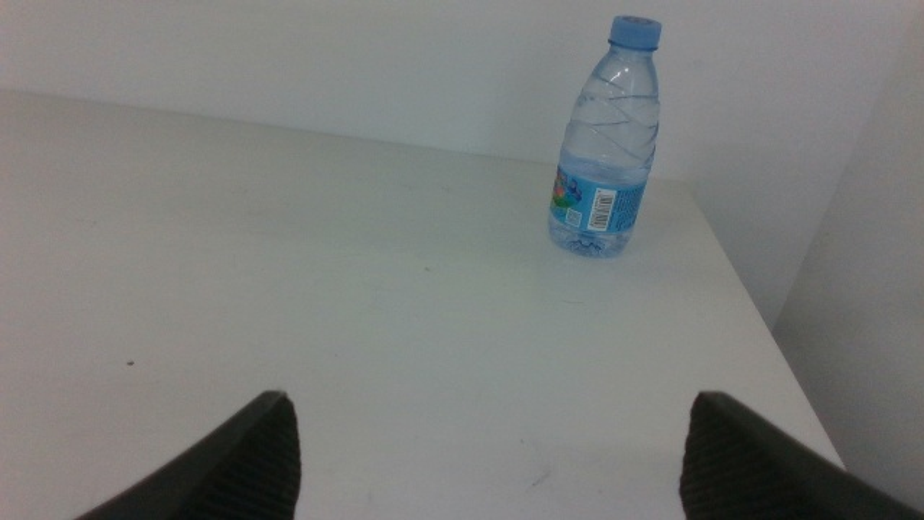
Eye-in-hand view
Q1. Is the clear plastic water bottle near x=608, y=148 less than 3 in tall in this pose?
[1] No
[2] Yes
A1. 1

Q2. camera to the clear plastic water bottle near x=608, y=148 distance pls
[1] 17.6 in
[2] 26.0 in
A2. 1

